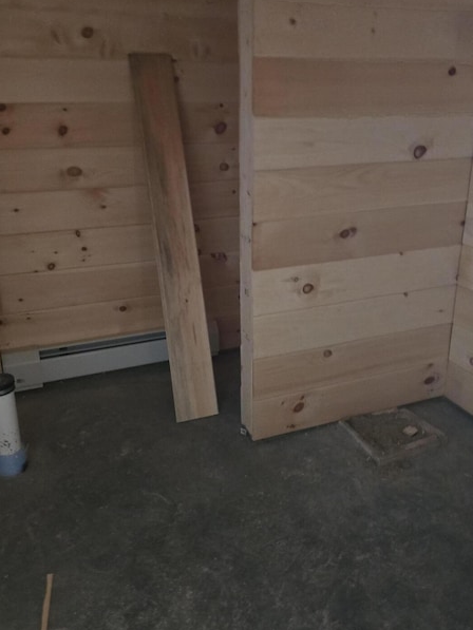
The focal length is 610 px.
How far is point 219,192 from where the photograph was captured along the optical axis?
2.62m

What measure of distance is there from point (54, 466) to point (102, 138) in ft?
4.05

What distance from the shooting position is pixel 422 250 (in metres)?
2.15

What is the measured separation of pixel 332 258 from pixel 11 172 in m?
1.24

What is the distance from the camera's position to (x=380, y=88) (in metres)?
1.87

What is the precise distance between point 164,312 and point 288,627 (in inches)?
46.6

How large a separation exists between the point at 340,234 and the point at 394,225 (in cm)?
21

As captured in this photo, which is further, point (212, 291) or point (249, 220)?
point (212, 291)

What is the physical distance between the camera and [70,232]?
7.99 feet

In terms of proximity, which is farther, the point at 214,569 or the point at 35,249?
the point at 35,249

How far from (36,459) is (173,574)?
73cm

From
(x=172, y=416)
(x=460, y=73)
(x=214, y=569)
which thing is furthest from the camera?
(x=172, y=416)

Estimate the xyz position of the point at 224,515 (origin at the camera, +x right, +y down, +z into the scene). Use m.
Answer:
(-0.04, 0.60, 1.81)

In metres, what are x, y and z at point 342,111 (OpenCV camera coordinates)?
(0.32, -0.62, 1.85)

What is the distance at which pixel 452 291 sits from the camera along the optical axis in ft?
7.44

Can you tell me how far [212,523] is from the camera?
1780mm

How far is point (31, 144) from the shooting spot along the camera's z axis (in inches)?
89.5

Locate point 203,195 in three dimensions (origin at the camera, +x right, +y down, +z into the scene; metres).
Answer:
(-0.14, -0.51, 2.59)

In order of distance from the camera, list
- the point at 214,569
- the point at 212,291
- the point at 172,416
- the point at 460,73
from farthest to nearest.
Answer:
the point at 212,291 → the point at 172,416 → the point at 460,73 → the point at 214,569

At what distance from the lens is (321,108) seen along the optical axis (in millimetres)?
1814

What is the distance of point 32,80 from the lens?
2197 millimetres

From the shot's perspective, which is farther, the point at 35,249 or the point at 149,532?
the point at 35,249

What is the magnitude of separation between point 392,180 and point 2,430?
1.50 meters
